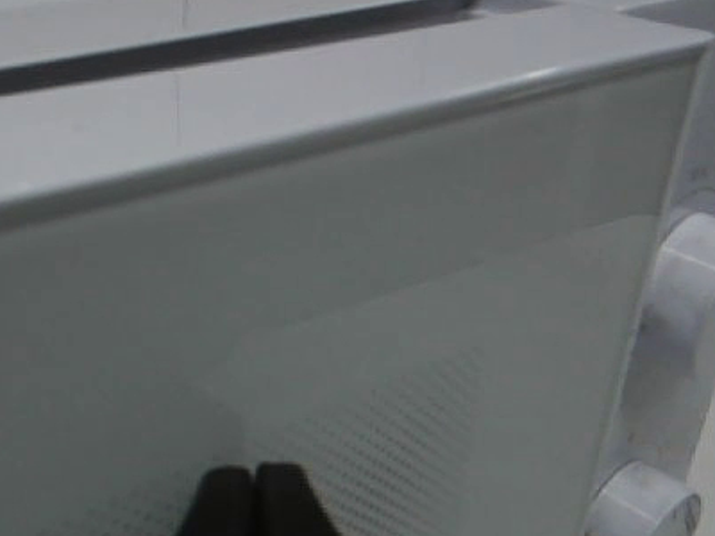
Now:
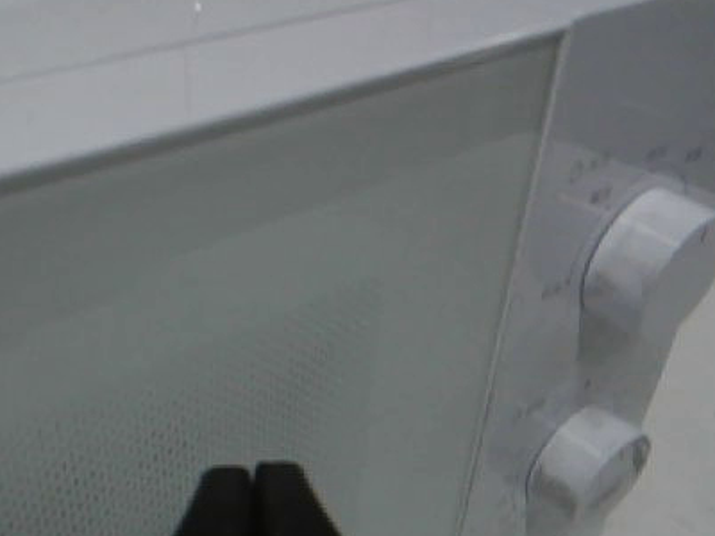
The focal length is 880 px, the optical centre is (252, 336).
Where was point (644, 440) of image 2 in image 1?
[695, 498]
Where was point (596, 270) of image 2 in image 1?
[639, 304]
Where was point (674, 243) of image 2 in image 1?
out of view
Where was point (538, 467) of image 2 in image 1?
[581, 533]
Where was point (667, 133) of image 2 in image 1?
[708, 151]
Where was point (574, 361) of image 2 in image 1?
[616, 410]
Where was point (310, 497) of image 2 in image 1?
on the gripper
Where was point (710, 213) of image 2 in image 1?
out of view
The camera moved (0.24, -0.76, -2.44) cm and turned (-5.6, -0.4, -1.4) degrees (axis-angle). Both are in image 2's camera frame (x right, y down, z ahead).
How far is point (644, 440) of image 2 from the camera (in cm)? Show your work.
In image 1: (695, 498)
Lens distortion: small
Without the rotation = (695, 498) rotated by (5.6, 0.4, 1.4) degrees = (694, 421)
Parallax in x = 694 - 644 = 50 px
Pixels from centre = 694 - 252 = 442 px
Depth = (focal length * move right - pixels from centre * move ahead) / parallax = (880 * 0.24 - 442 * (-2.44)) / 50 = (211.2 - (-1078.48)) / 50 = 1289.68 / 50 = 25.8 cm
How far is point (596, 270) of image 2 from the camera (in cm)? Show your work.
In image 1: (639, 304)
Lens distortion: small
Without the rotation = (639, 304) rotated by (5.6, 0.4, 1.4) degrees = (651, 227)
Parallax in x = 651 - 596 = 55 px
Pixels from centre = 651 - 252 = 399 px
Depth = (focal length * move right - pixels from centre * move ahead) / parallax = (880 * 0.24 - 399 * (-2.44)) / 55 = (211.2 - (-973.56)) / 55 = 1184.76 / 55 = 21.5 cm
